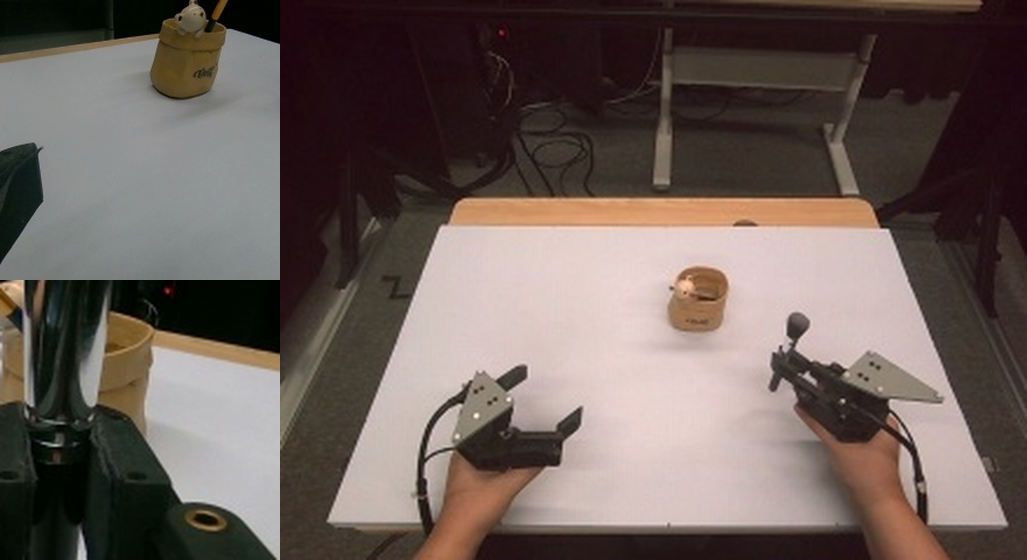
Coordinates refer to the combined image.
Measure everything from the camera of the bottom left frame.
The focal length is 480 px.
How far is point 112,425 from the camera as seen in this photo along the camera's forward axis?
0.281ft

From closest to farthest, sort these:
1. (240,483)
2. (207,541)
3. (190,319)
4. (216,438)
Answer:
(207,541) < (240,483) < (216,438) < (190,319)

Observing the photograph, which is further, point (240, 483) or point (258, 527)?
point (240, 483)

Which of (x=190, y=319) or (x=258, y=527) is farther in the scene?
(x=190, y=319)

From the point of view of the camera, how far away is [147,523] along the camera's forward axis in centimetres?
7.3

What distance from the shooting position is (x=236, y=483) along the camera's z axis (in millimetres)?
277

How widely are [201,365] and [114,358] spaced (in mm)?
206

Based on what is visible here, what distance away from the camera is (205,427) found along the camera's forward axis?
328 millimetres

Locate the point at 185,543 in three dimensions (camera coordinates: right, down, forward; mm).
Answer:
(5, 16, 65)

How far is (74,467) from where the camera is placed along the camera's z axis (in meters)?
0.084

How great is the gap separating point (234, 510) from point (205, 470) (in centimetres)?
3.5

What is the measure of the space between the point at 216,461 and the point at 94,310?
0.221m

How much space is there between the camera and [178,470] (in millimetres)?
283

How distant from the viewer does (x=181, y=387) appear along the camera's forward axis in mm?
379

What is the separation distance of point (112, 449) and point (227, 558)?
0.078 feet

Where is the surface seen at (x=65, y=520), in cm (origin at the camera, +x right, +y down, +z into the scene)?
(-1.4, 1.9, 8.9)

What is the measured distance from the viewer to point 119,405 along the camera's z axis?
24.2 cm
